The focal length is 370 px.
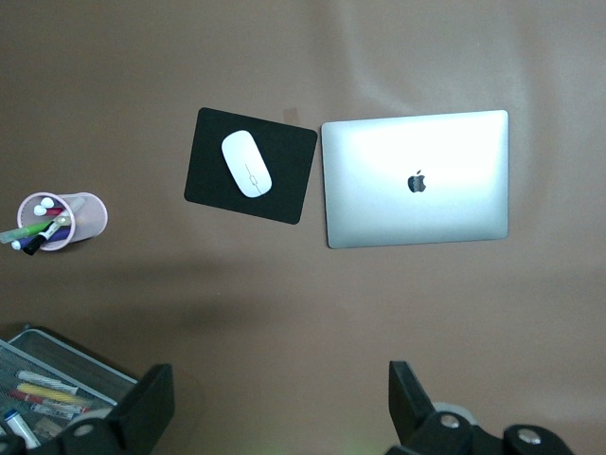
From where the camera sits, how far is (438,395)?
0.66 meters

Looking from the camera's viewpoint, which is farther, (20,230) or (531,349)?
(531,349)

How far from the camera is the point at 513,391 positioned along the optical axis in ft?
2.15

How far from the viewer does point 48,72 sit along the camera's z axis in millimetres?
623

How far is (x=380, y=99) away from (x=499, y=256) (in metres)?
0.33

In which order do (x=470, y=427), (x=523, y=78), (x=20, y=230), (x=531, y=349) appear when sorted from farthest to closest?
(x=531, y=349) > (x=523, y=78) > (x=20, y=230) > (x=470, y=427)

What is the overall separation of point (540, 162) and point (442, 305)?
28.7cm

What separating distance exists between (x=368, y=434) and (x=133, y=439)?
26.32 inches

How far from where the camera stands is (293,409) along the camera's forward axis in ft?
2.24

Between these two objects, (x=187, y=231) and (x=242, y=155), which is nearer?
(x=242, y=155)

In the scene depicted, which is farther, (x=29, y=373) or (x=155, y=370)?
(x=29, y=373)

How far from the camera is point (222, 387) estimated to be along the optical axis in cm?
68.4

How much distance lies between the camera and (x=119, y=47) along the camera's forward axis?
2.007ft

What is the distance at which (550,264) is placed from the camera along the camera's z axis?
621 mm

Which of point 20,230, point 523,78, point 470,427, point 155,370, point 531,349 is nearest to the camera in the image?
point 470,427

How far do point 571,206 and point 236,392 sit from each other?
0.67 metres

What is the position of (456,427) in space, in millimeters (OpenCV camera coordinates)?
(42, 54, 101)

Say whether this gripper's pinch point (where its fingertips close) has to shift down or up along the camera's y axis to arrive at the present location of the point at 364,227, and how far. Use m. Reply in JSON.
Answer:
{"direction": "up", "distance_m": 0.070}

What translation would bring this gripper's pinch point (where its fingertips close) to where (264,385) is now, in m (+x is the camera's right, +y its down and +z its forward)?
(-0.066, 0.223, 0.515)

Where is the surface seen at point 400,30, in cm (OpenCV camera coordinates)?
(15.1, -32.2, 58.5)

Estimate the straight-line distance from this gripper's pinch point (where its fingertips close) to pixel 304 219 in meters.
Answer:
0.48

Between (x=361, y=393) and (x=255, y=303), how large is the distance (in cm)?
25.6

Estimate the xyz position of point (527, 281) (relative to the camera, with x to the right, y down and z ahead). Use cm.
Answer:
(38.2, 8.5, 62.7)

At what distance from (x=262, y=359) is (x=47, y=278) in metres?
0.43

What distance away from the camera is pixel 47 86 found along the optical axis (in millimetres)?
627

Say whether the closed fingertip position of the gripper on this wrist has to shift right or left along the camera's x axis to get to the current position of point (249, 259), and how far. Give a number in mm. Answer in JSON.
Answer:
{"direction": "left", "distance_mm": 89}

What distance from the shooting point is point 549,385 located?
0.65 meters
